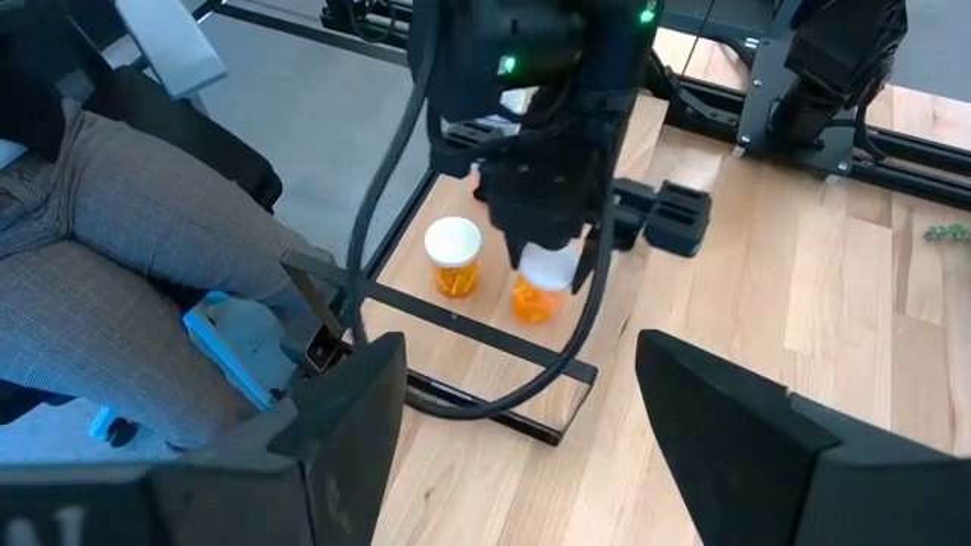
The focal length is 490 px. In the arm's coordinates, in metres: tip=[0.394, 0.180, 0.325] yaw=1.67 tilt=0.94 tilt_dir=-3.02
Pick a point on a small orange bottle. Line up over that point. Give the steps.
Small orange bottle: at (452, 235)
Where the gripper would land: (508, 519)
Error right in the picture ~ -0.043 m
Error up in the picture ~ 0.191 m
Picture right, in the arm's axes = (cos(yaw), sin(yaw)) = (cos(1.67), sin(1.67)) = (-0.099, 0.995)
Picture up, in the arm's axes = (-sin(yaw), cos(yaw)) = (-0.995, -0.099)
Move = error right * picture right + error up * picture up = -0.043 * (-0.099, 0.995) + 0.191 * (-0.995, -0.099) = (-0.186, -0.062) m
Goal = tip + move = (0.394, 0.180) + (-0.186, -0.062) = (0.208, 0.118) m
Length of the move = sqrt((-0.186)**2 + (-0.062)**2) = 0.196 m
Lined up before moving (within 0.02 m)? 0.196 >= 0.02, so no
